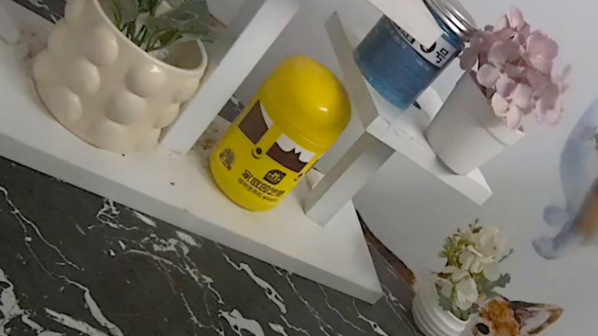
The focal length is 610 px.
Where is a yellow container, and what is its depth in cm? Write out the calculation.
Position in the image: (293, 120)
Endpoints: (228, 196), (333, 73)
Apparent size = sqrt((333 - 228)^2 + (196 - 73)^2) = 162 px
Physical size ≈ 12.9 cm
Distance from the camera = focal length * physical size / apparent size = 610 * 12.9 / 162 = 48.6 cm
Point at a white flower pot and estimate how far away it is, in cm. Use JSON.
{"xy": [116, 93], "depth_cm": 41.5}
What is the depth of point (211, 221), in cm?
48.9
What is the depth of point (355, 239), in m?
0.650
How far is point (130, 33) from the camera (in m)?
0.413
